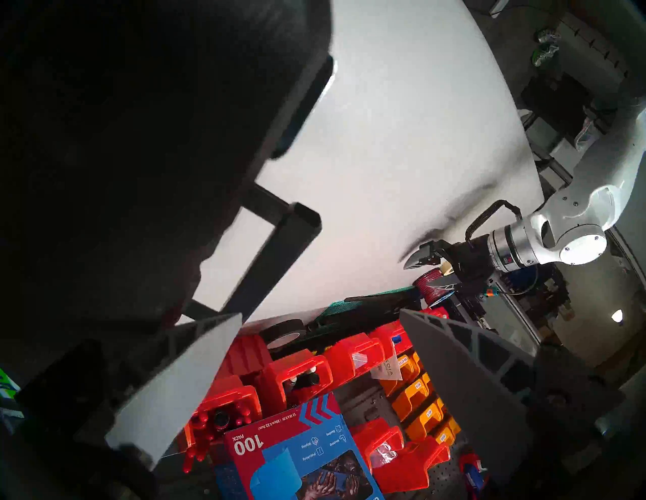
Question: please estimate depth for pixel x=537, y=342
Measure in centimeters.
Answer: Roughly 165 cm from the viewpoint.

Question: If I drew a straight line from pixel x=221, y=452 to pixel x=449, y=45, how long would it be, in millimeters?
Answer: They're about 506 mm apart.

